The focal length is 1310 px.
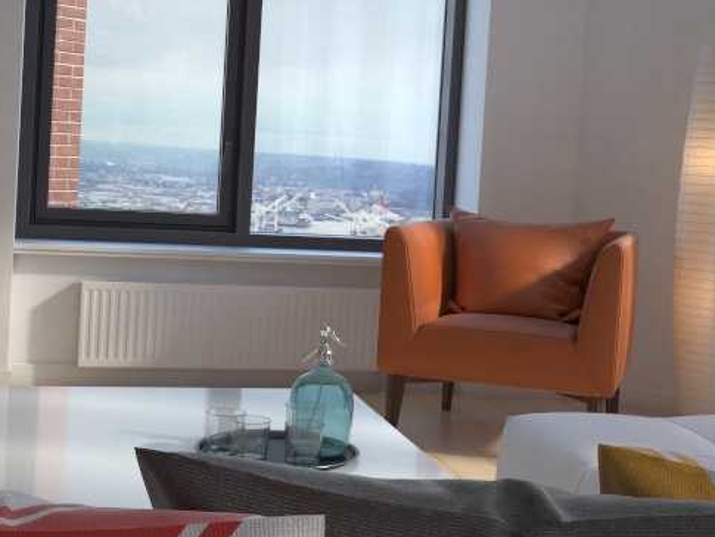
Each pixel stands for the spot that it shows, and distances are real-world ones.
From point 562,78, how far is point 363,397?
1652 mm

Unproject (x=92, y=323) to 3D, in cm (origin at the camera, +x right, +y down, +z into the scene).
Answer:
(-109, 23, 542)

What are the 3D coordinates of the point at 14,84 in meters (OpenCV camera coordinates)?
(-1.37, -0.73, 5.21)

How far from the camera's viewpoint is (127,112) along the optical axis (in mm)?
5781

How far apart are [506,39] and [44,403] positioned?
325 centimetres

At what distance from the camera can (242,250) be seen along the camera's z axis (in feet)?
18.6

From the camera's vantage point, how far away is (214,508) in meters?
0.98

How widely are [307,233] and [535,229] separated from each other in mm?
1352

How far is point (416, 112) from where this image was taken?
6087 millimetres

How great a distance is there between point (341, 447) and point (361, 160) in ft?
11.5

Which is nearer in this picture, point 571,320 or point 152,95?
point 571,320

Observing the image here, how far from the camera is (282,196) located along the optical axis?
5.98 meters

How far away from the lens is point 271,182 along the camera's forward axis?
5.96 metres

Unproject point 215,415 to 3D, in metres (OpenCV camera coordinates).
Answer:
(-0.28, 0.29, 2.60)

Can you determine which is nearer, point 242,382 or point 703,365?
point 703,365

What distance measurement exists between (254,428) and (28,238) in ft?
10.9

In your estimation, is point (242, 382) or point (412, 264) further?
point (242, 382)

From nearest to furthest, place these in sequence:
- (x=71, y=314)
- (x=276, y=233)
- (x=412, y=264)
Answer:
(x=412, y=264)
(x=71, y=314)
(x=276, y=233)

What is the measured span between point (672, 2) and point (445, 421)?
203 cm

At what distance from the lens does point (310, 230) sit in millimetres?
6029

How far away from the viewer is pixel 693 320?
16.5ft

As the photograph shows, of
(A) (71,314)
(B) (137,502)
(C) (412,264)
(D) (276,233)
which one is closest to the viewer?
(B) (137,502)

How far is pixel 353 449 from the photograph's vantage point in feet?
8.84
